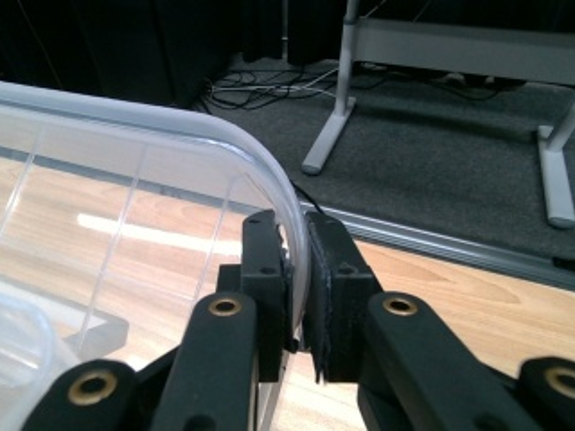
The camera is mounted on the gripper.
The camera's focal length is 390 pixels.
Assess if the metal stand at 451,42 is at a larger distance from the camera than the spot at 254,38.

no

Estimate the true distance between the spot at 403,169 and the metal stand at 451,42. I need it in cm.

around 44.0 centimeters

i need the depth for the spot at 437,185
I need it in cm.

around 134.4 centimeters

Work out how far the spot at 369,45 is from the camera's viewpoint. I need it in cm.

around 140.2 centimeters

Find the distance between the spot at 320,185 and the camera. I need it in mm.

around 1345 millimeters

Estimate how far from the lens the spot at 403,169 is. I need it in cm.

around 140.1 centimeters

